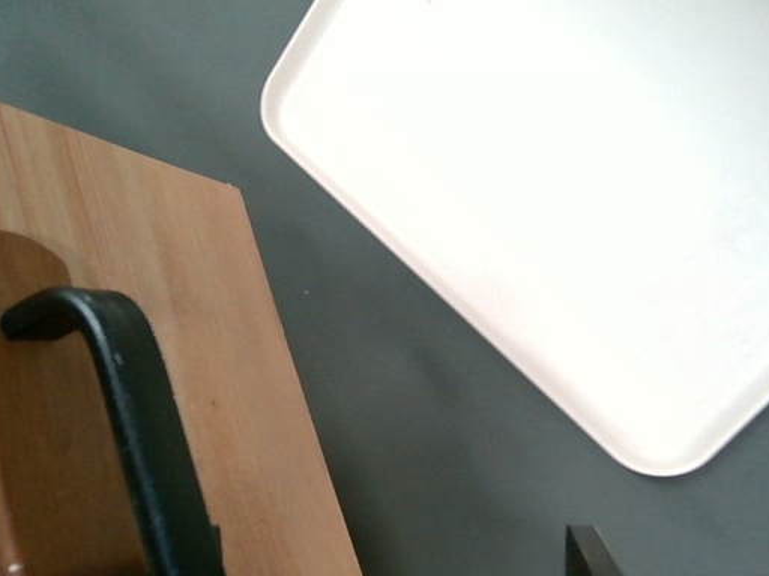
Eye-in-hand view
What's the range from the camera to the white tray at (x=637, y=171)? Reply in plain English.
The estimated depth of the white tray at (x=637, y=171) from the camera is 12.8 inches.

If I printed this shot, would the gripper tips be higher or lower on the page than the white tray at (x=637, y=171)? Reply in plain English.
The gripper tips are lower in the shot.

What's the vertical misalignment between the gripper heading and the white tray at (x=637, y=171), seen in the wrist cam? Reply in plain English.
The vertical component of the white tray at (x=637, y=171)'s offset from the gripper axis, in the wrist image, is 4.9 inches up.

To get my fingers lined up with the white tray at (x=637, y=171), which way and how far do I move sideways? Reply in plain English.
Measured left/right from the fingertips, the white tray at (x=637, y=171) sits 5.1 inches right.

